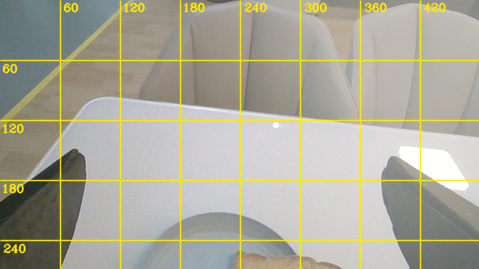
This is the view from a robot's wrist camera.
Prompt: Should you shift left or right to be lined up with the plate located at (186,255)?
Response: left

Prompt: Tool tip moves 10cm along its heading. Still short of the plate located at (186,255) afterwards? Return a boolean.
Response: true

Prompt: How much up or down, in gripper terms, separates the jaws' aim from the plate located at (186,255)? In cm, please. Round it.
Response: down: 35cm

